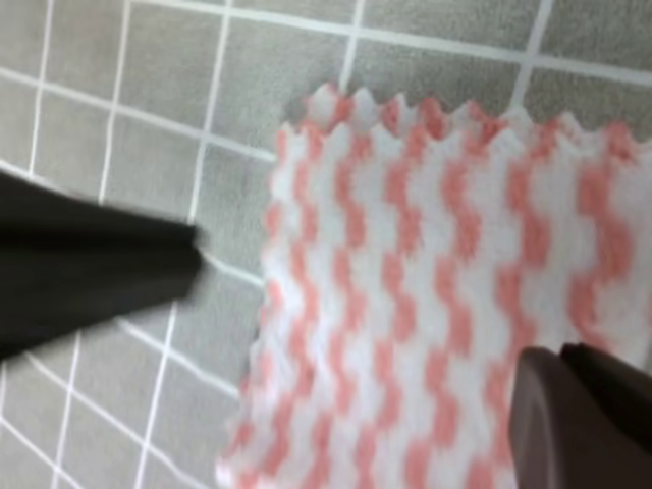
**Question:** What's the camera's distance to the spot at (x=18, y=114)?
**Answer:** The spot at (x=18, y=114) has a depth from the camera of 0.26m.

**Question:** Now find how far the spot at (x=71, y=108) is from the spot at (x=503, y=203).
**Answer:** distance from the spot at (x=503, y=203) to the spot at (x=71, y=108) is roughly 0.17m

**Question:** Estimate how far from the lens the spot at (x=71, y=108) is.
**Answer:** Seen from the camera, the spot at (x=71, y=108) lies at a depth of 0.24m.

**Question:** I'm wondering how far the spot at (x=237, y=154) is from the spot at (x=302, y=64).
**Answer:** The straight-line distance between the spot at (x=302, y=64) and the spot at (x=237, y=154) is 0.04m.

